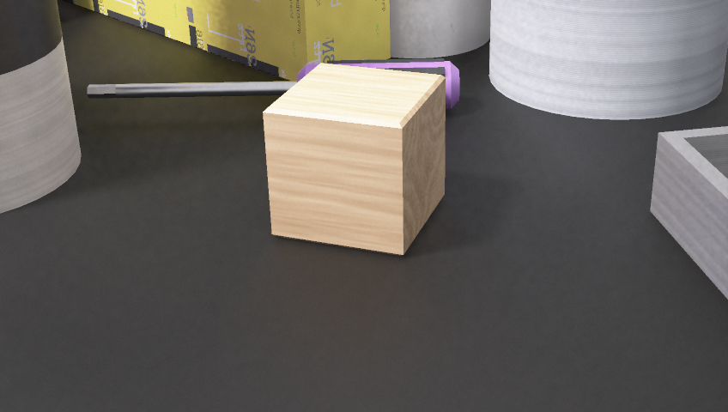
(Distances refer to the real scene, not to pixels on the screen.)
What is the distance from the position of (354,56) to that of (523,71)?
0.07 m

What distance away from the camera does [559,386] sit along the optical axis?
9.04 inches

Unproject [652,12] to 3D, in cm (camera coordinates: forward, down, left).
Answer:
(34.3, -6.2, -9.2)

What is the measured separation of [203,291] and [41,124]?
3.26 inches

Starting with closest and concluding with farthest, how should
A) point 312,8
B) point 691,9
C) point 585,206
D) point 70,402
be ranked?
point 70,402
point 585,206
point 691,9
point 312,8

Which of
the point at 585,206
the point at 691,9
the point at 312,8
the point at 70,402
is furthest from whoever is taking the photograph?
the point at 312,8

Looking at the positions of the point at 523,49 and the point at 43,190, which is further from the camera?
the point at 523,49

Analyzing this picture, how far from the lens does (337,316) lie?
257 mm

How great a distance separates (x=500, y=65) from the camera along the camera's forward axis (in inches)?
15.03

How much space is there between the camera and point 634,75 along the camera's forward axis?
0.35 metres

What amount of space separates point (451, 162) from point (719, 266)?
0.10 meters

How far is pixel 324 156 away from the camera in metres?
0.28

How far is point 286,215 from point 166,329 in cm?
5.0

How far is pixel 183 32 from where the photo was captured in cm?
44.1

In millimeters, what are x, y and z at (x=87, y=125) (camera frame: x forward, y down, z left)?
(368, -27, 94)

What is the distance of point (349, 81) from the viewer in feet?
0.96

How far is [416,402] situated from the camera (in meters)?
0.23

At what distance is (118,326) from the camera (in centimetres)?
25.5

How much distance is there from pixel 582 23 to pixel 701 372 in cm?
14.9

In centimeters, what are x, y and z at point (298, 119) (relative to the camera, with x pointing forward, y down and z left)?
(27.3, -2.2, 1.7)

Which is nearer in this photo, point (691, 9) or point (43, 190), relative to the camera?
point (43, 190)

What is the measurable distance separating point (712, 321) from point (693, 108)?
13.3 centimetres
